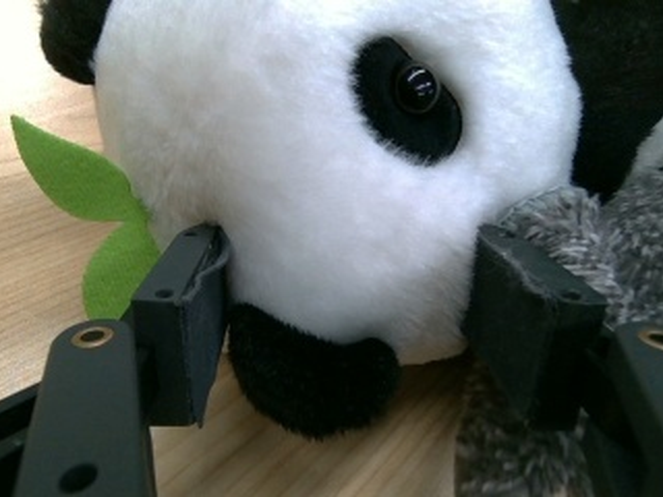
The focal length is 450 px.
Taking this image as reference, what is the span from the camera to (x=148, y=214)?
11.1 cm

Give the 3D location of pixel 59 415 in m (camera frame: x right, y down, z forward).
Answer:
(-0.032, 0.020, 0.051)

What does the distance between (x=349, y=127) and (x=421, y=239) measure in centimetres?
2.8

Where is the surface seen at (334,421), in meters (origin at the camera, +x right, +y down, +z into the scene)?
(0.001, 0.044, 0.113)

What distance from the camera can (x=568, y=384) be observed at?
0.240ft

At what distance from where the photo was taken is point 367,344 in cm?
11.3

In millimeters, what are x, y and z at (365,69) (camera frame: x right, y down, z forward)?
(7, -38, 97)

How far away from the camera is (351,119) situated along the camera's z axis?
0.10 m

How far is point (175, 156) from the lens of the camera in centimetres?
10.4

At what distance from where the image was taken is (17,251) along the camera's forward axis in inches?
5.20

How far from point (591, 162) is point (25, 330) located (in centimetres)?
15.8

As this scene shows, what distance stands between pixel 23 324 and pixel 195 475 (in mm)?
65

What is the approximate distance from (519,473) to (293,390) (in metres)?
0.05

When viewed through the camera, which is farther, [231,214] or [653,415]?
[231,214]

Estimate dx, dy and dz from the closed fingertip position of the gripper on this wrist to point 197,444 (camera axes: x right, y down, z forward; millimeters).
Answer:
(-38, 47, 8)

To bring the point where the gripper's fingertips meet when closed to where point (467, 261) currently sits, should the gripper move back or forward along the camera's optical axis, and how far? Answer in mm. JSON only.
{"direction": "back", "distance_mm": 22}

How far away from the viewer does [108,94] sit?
3.99 inches

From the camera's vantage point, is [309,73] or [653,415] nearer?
[653,415]

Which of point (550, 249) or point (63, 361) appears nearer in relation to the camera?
point (63, 361)

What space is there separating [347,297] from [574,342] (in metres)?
0.05

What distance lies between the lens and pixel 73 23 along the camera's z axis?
108 mm

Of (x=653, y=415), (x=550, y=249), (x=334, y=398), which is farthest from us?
(x=334, y=398)

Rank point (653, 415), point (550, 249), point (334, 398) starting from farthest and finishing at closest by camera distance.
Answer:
point (334, 398) > point (550, 249) > point (653, 415)

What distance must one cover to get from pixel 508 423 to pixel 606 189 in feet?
0.22

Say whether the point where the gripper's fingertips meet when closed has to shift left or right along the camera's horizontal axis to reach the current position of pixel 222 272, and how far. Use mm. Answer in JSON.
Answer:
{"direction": "left", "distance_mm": 23}

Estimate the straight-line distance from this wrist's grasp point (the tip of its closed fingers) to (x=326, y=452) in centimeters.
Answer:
5.7

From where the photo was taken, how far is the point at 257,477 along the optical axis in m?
0.12
